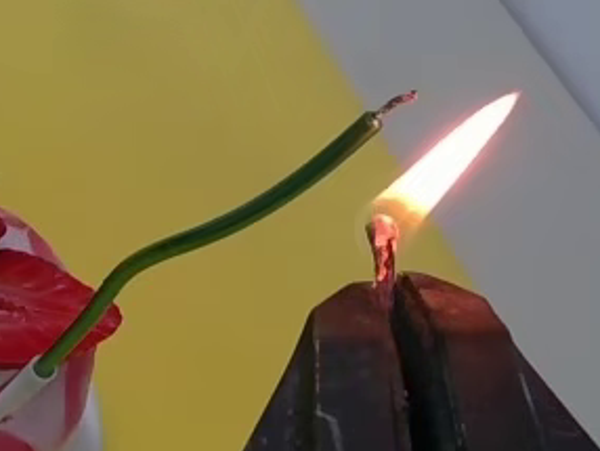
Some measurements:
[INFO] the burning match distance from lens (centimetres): 11
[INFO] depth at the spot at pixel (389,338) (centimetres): 8
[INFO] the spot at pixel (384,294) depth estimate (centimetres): 9
